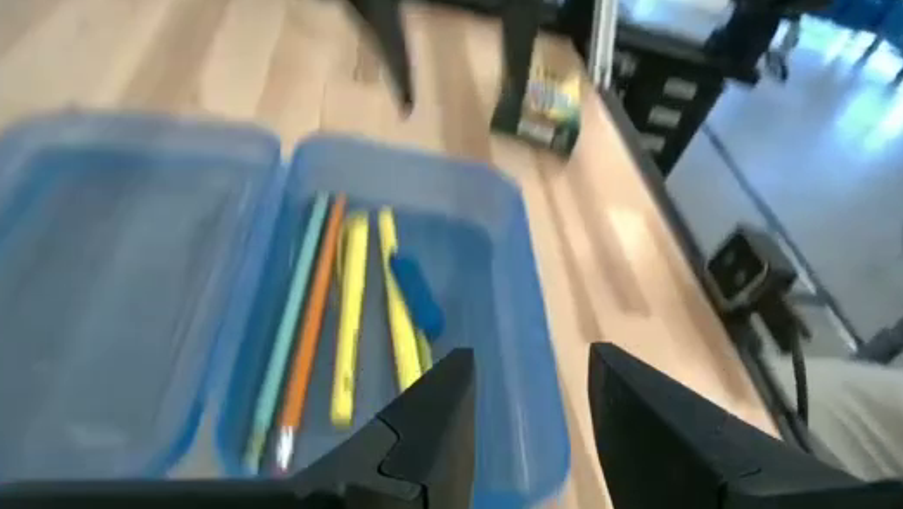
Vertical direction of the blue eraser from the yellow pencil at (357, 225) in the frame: down
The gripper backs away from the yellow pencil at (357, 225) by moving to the right.
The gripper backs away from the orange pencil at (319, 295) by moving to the right.
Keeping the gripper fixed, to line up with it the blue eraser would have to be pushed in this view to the right.
